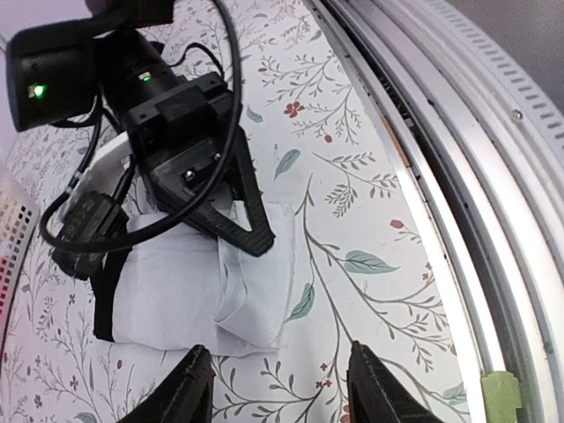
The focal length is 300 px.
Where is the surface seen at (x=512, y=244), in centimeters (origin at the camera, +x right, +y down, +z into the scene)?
(14.8, 2.4, 15.0)

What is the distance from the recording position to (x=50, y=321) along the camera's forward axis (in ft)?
0.776

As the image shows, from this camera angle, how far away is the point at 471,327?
0.515 feet

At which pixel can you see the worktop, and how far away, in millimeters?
(352, 176), 207 millimeters

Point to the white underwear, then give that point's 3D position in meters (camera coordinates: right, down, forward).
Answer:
(177, 282), at (-0.071, 0.052, 0.197)

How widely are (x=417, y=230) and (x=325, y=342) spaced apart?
0.089 m

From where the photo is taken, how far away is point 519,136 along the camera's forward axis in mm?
175

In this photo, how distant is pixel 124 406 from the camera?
0.176 meters

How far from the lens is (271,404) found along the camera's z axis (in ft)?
0.504

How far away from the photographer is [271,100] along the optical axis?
0.269 m

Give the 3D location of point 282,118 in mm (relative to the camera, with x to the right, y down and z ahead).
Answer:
(2, -77, 254)

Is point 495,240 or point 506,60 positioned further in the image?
point 506,60

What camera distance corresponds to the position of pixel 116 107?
0.592 ft

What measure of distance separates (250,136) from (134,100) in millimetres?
108

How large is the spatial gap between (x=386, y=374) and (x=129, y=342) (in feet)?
0.650

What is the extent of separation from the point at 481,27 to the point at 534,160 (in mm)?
181

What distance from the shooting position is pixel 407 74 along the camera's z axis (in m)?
0.237

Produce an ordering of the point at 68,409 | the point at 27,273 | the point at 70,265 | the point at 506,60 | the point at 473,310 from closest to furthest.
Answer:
1. the point at 70,265
2. the point at 473,310
3. the point at 68,409
4. the point at 506,60
5. the point at 27,273

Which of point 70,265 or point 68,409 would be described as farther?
point 68,409
